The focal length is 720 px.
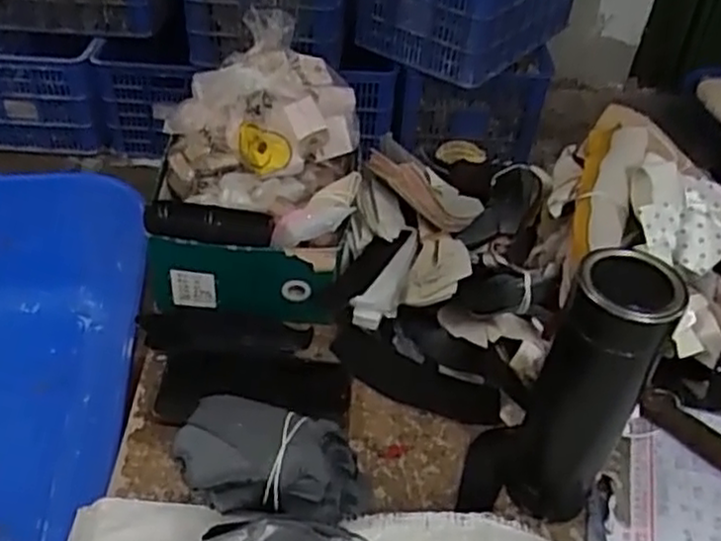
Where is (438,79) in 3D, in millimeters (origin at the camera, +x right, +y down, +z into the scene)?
(222, -545, 2051)

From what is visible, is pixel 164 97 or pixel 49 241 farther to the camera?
pixel 164 97

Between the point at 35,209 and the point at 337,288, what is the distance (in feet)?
1.711

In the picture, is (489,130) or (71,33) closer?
(71,33)

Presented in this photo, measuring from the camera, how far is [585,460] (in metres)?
0.534

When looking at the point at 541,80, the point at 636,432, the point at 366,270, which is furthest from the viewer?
the point at 541,80

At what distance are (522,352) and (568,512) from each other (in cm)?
14.9

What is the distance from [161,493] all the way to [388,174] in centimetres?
37.3

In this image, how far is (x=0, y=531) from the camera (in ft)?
2.563

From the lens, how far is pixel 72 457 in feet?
2.726

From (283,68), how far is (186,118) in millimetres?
117

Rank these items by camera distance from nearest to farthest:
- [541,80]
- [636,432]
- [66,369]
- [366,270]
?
[636,432] < [366,270] < [66,369] < [541,80]

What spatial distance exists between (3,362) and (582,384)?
0.784 m

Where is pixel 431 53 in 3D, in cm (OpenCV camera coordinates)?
(21.1, -64.2, 212.7)

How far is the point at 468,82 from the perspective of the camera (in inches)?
81.32

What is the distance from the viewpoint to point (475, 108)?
2.150 metres

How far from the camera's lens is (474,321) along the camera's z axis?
2.215ft

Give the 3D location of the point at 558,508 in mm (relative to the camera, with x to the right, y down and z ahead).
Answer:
(150, 181, 562)

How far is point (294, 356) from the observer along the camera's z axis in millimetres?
654

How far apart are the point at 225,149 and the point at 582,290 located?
409mm

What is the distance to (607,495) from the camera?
0.576 meters

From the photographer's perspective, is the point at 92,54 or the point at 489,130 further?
the point at 489,130

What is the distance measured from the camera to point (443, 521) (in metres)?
0.533
